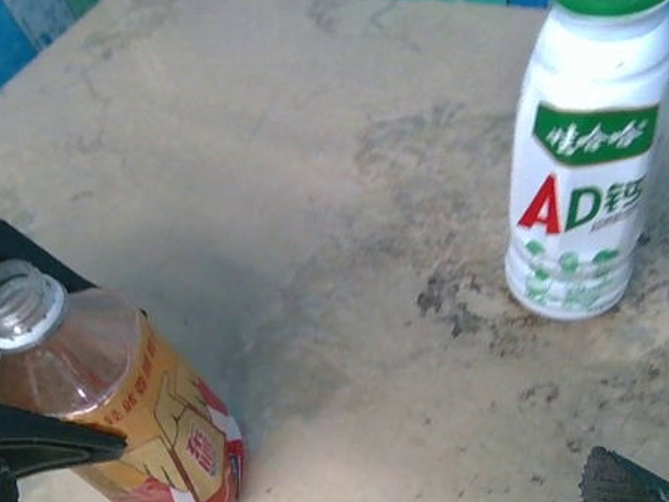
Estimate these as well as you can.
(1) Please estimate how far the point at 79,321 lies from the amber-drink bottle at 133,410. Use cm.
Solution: About 4.1 centimeters, straight-line.
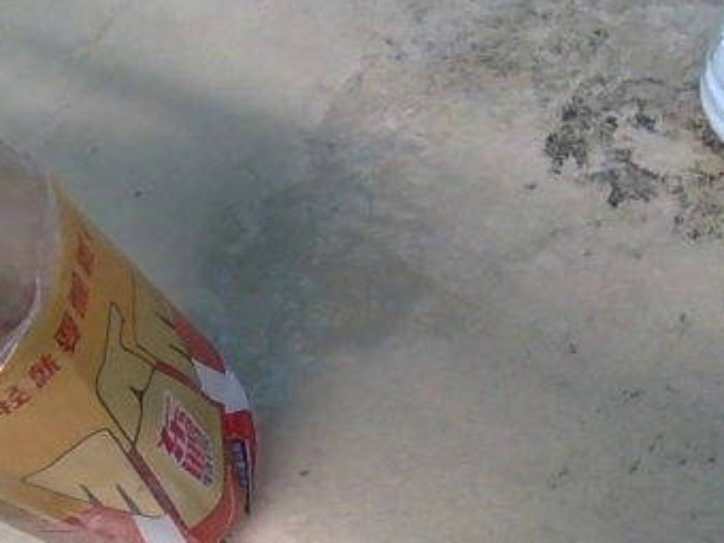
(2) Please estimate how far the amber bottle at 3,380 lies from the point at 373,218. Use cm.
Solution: About 18.0 centimeters, straight-line.
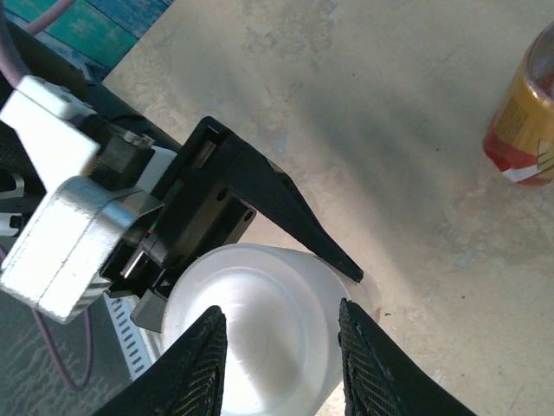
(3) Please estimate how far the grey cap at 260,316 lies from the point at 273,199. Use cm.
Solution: About 6.1 centimeters, straight-line.
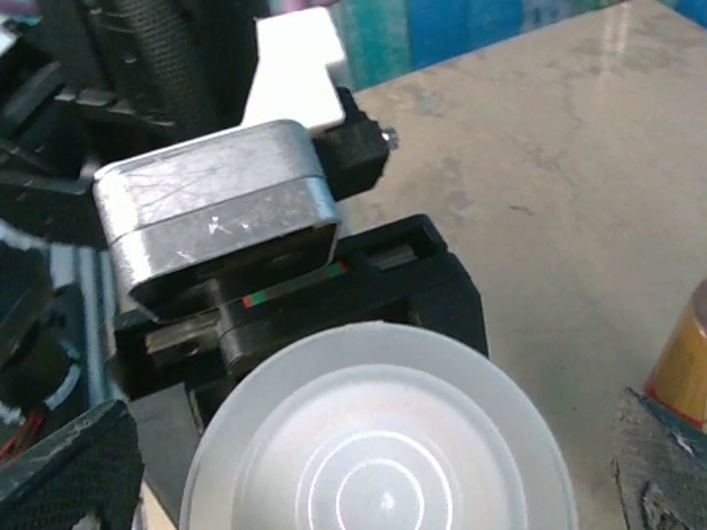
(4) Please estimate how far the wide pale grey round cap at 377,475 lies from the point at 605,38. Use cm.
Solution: About 74.6 centimeters, straight-line.
